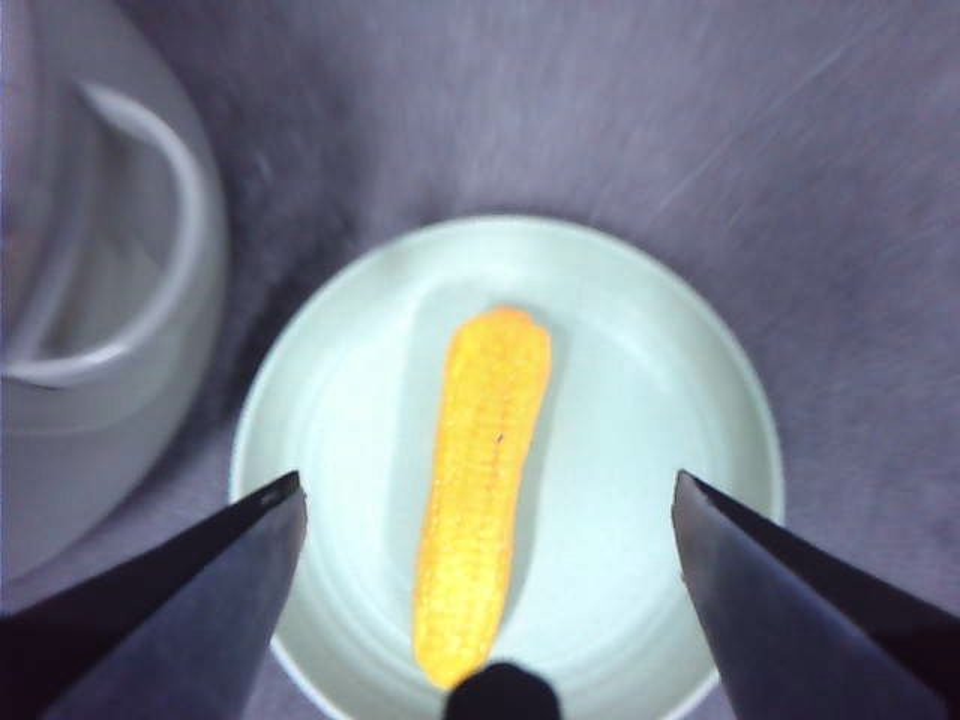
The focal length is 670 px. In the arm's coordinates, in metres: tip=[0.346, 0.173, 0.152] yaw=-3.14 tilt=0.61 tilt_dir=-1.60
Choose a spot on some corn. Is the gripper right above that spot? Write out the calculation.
Corn: at (483, 485)
Going straight down, the gripper lands at: (481, 501)
Offset right in the picture ≈ 0.001 m
Offset up in the picture ≈ 0.006 m
Picture right, in the arm's axes = (cos(yaw), sin(yaw)) = (cos(-3.14), sin(-3.14)) = (-1.000, -0.002)
Picture up, in the arm's axes = (-sin(yaw), cos(yaw)) = (0.002, -1.000)
Move = offset right × picture right + offset up × picture up = 0.001 × (-1.000, -0.002) + 0.006 × (0.002, -1.000) = (-0.001, -0.006) m
Goal = tip + move = (0.346, 0.173) + (-0.001, -0.006) = (0.345, 0.167) m
Distance to move = √((-0.001)² + (-0.006)²) = 0.006 m
Lined up (within 0.02 m)? 0.006 < 0.02, so yes
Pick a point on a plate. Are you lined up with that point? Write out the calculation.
Plate: at (662, 407)
Going straight down, the gripper lands at: (481, 501)
Offset right in the picture ≈ 0.074 m
Offset up in the picture ≈ 0.040 m
Picture right, in the arm's axes = (cos(yaw), sin(yaw)) = (cos(-3.14), sin(-3.14)) = (-1.000, -0.002)
Picture up, in the arm's axes = (-sin(yaw), cos(yaw)) = (0.002, -1.000)
Move = offset right × picture right + offset up × picture up = 0.074 × (-1.000, -0.002) + 0.040 × (0.002, -1.000) = (-0.074, -0.040) m
Goal = tip + move = (0.346, 0.173) + (-0.074, -0.040) = (0.272, 0.133) m
Distance to move = √((-0.074)² + (-0.040)²) = 0.084 m
Lined up (within 0.02 m)? 0.084 ≥ 0.02, so no
